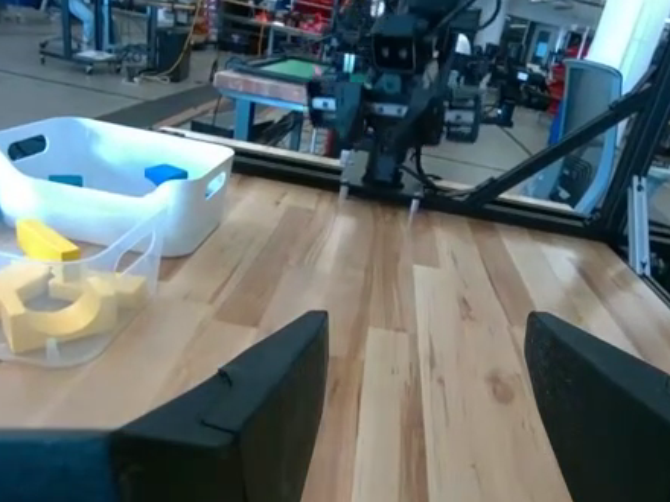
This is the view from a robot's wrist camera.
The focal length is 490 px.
<question>distance from camera to pixel x=580, y=260?
(A) 9.6 cm
(B) 34.0 cm
(C) 64.1 cm
(D) 18.1 cm</question>
<answer>(C) 64.1 cm</answer>
<question>What is the depth value of pixel x=9, y=70?
(A) 1681.9 cm
(B) 845.8 cm
(C) 425.4 cm
(D) 213.9 cm</question>
<answer>(C) 425.4 cm</answer>
<question>Looking at this photo, would you say pixel x=536, y=336 is nearer to the camera than pixel x=658, y=55?
(A) No
(B) Yes</question>
<answer>(B) Yes</answer>
<question>Looking at this photo, is pixel x=183, y=31 farther from the camera than pixel x=600, y=466?
(A) Yes
(B) No</question>
<answer>(A) Yes</answer>
<question>Would you say pixel x=303, y=384 sits under 4 cm away from the camera?
(A) Yes
(B) No</question>
<answer>(B) No</answer>
<question>Kindly provide the distance between pixel x=303, y=384 and pixel x=580, y=260.
(A) 39.6 cm
(B) 65.3 cm
(C) 24.0 cm</question>
<answer>(B) 65.3 cm</answer>
